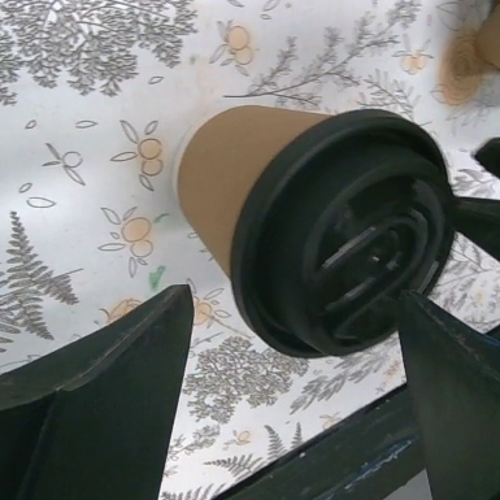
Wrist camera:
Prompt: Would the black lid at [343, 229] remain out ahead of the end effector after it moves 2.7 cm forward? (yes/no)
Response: no

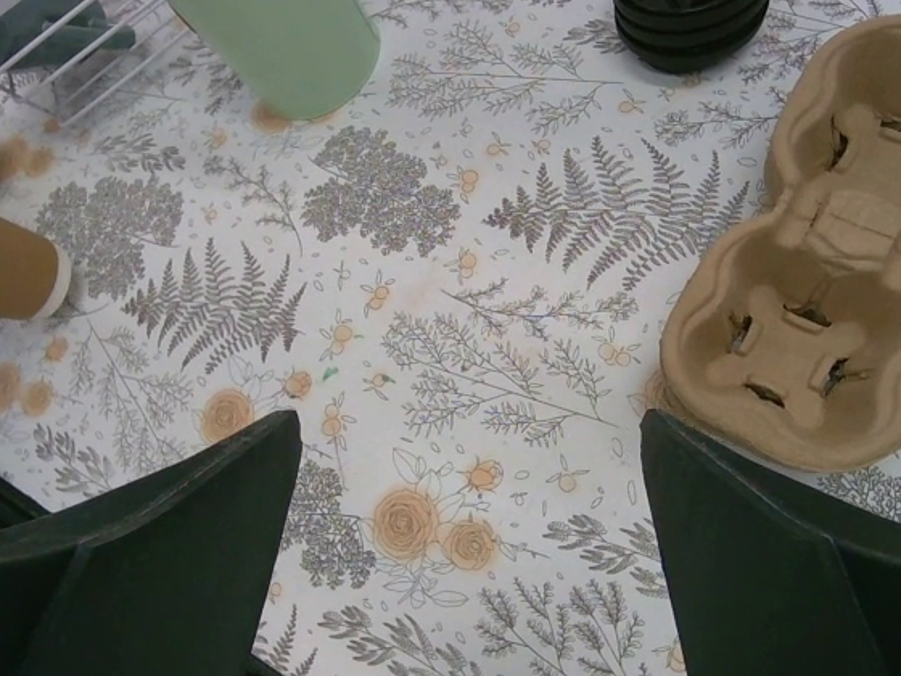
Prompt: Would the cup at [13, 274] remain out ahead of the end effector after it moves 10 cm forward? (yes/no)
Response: yes

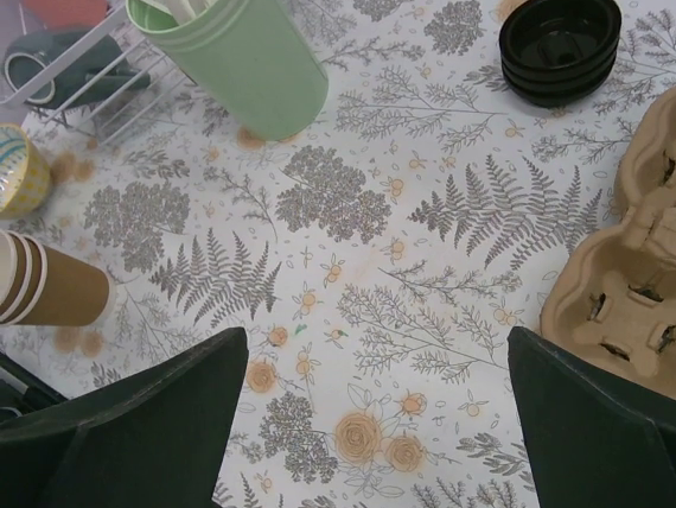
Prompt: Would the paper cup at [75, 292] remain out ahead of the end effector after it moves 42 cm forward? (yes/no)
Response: no

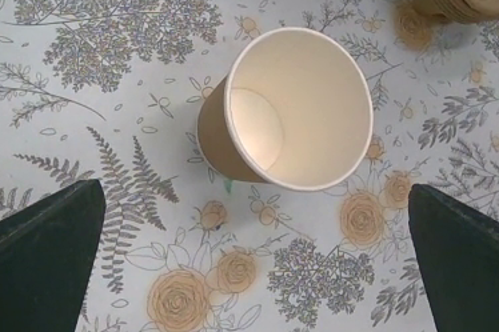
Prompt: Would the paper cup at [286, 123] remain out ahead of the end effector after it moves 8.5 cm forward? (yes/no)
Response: yes

